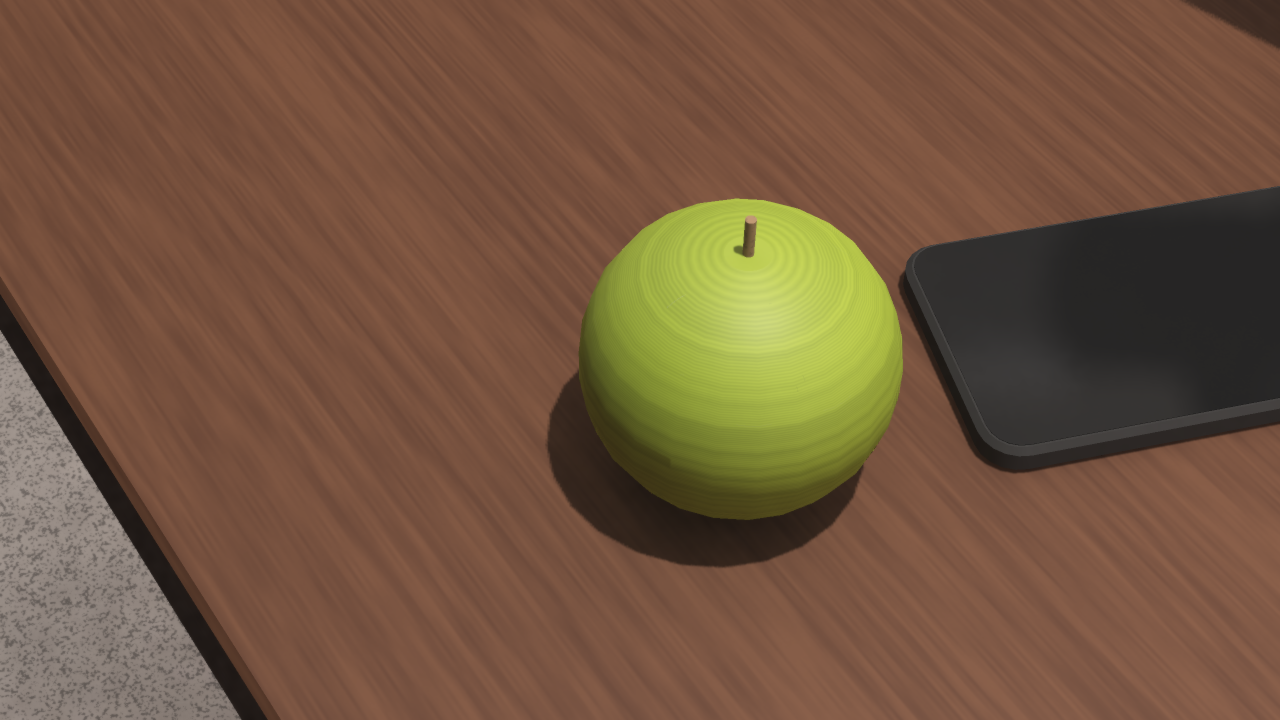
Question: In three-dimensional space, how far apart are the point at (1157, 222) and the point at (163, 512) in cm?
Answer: 25.9

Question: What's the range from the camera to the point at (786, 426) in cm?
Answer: 45.6

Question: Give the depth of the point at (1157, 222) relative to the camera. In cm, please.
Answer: 55.6

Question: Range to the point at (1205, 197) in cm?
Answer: 57.4

